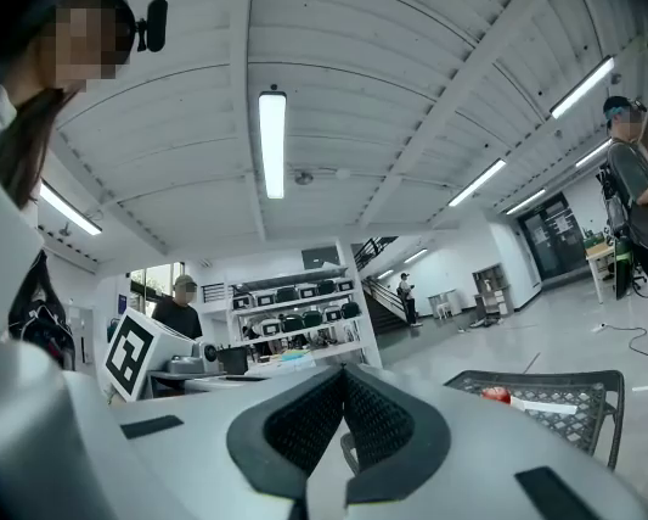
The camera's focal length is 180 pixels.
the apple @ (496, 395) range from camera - 1.0 ft
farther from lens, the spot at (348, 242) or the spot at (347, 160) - The spot at (348, 242)
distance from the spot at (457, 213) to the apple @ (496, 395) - 17.5 ft
